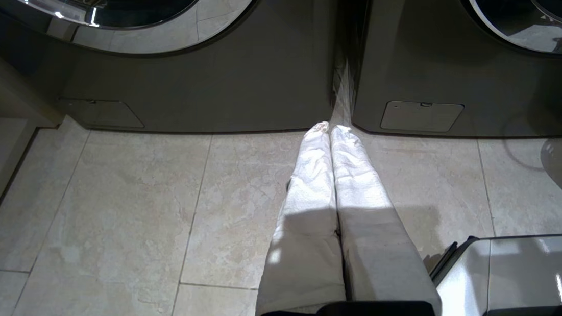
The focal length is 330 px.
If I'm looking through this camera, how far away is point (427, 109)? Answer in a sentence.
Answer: Looking through the camera, point (427, 109) is about 0.719 m away.
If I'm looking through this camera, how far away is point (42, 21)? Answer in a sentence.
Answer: Looking through the camera, point (42, 21) is about 0.563 m away.
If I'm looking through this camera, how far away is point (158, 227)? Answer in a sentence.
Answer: Looking through the camera, point (158, 227) is about 0.799 m away.
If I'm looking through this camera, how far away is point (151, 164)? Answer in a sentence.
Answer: Looking through the camera, point (151, 164) is about 0.887 m away.
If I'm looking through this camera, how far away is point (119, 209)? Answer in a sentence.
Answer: Looking through the camera, point (119, 209) is about 0.833 m away.
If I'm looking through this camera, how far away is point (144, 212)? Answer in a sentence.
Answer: Looking through the camera, point (144, 212) is about 0.823 m away.
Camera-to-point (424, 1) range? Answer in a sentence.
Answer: The camera depth at point (424, 1) is 0.485 m.
